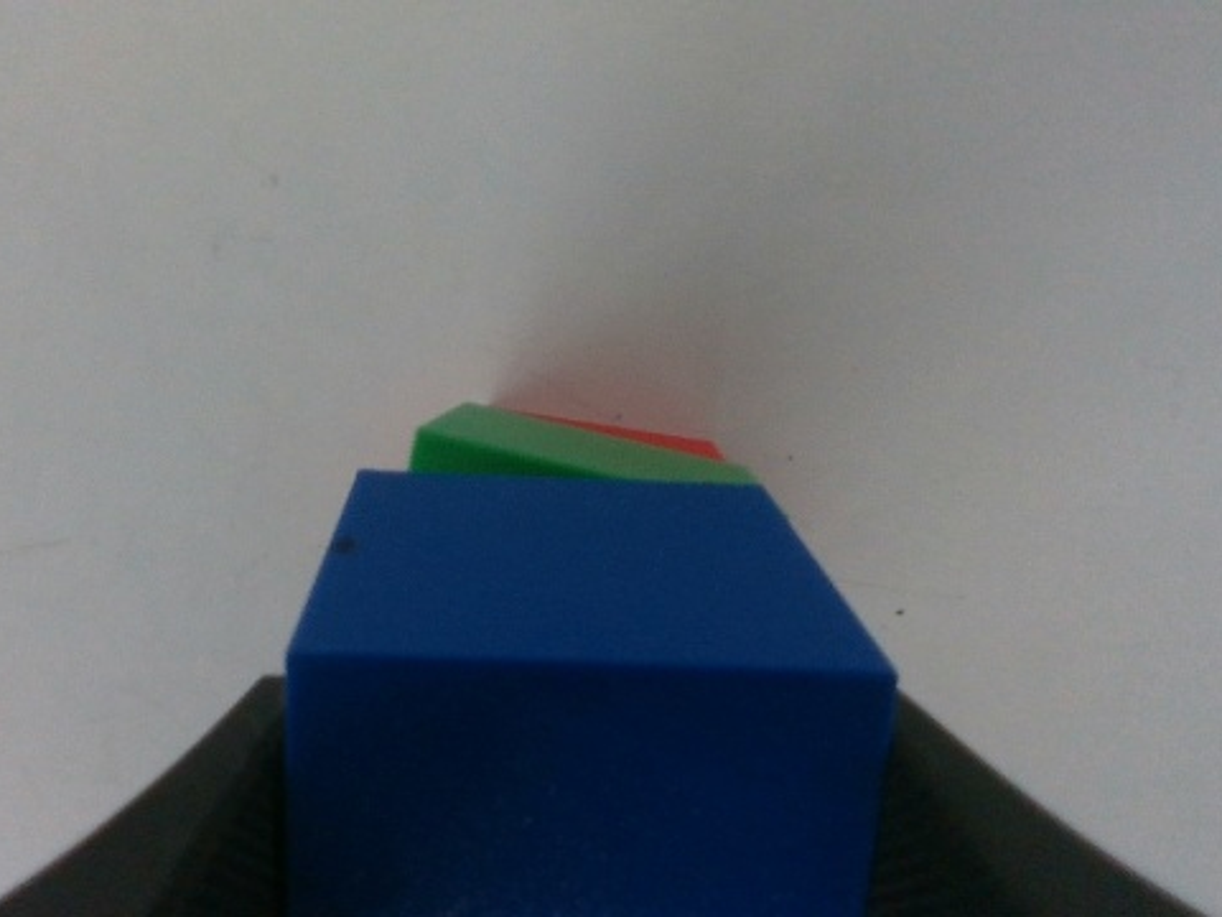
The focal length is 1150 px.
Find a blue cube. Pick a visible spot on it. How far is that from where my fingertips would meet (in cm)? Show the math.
Where the fingertips would meet: pixel (555, 774), depth: about 11.9 cm
Blue cube: pixel (594, 678), depth: about 9.9 cm
Forward = object depth - fingertip depth = 9.9 - 11.9 = -2.0 cm
Right of the fingertips: about 0.2 cm
Down from the fingertips: about -1.4 cm
Total distance = sqrt(forward^2 + right^2 + down^2) = sqrt((-2.0)^2 + 0.2^2 + (-1.4)^2) = 2.4 cm
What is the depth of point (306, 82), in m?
0.247
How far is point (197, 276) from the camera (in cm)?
25.3
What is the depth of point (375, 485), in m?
0.147
